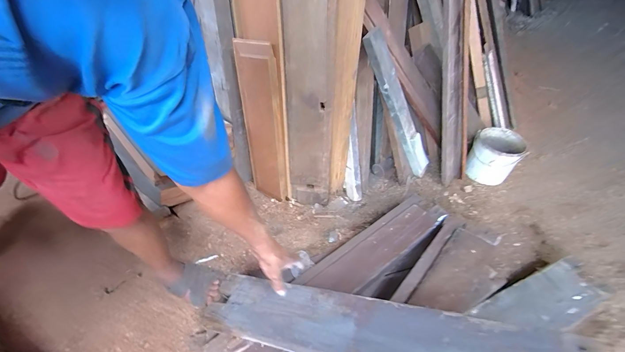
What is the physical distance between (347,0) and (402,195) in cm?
75.1

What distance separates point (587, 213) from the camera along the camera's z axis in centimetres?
103.8

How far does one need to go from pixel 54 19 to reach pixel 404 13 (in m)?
1.061

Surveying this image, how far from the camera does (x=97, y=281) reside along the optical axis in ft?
3.046

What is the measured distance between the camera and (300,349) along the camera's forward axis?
570 millimetres

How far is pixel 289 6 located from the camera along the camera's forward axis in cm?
69.6

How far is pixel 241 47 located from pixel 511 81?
1951 millimetres

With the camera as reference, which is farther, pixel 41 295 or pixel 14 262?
pixel 14 262

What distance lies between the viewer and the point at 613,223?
100.2 cm

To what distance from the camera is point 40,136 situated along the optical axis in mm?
436

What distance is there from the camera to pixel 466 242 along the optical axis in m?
0.750

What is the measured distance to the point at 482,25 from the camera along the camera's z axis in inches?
40.57

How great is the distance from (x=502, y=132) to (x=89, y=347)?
1.638m

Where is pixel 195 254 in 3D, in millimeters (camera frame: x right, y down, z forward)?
(-447, 300, 1004)

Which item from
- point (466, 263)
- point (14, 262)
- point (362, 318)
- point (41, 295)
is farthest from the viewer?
point (14, 262)

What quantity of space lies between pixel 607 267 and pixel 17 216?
229.9 centimetres

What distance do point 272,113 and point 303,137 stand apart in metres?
0.132

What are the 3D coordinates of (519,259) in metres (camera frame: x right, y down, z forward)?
(0.712, 0.286, 0.903)

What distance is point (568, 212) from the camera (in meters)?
1.045

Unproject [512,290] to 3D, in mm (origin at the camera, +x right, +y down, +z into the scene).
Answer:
(559, 321, 735)

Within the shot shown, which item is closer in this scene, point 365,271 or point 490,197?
point 365,271

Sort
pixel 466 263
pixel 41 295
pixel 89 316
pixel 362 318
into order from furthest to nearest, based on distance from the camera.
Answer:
pixel 41 295 > pixel 89 316 > pixel 466 263 > pixel 362 318

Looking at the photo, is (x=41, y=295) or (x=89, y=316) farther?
(x=41, y=295)
